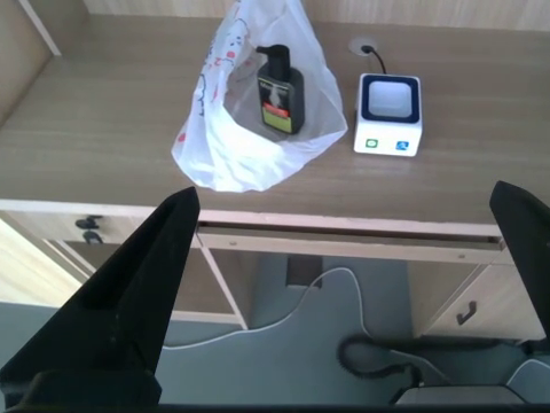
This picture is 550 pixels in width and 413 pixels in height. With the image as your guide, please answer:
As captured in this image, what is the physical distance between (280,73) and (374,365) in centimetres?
86.2

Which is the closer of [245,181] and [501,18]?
[245,181]

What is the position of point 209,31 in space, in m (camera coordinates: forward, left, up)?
(0.787, 0.132, 0.352)

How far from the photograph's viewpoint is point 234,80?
2.045 ft

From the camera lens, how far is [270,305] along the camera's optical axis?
1171mm

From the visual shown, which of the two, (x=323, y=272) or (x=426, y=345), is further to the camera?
(x=323, y=272)

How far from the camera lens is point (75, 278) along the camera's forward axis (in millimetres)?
916

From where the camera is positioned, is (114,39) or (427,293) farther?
(427,293)

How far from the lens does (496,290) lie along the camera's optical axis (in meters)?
0.712

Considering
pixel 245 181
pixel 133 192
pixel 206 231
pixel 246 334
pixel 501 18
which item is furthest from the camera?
pixel 246 334

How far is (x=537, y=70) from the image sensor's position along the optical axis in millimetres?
672

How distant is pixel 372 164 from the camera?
564mm

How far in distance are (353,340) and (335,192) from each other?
2.305 ft

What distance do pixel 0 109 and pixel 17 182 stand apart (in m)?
0.175

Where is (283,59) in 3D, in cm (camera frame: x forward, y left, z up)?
(51.0, -1.1, 19.5)

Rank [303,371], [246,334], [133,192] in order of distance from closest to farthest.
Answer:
[133,192] → [303,371] → [246,334]

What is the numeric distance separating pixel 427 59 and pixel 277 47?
349mm

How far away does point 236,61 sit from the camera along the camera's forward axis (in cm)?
48.9

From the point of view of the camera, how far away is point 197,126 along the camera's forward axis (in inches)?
21.37

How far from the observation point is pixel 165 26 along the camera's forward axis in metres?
0.800

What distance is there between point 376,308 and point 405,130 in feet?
2.467

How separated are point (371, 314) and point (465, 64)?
29.27 inches

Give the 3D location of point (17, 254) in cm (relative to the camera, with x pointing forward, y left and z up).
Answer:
(84.3, 53.9, -10.1)
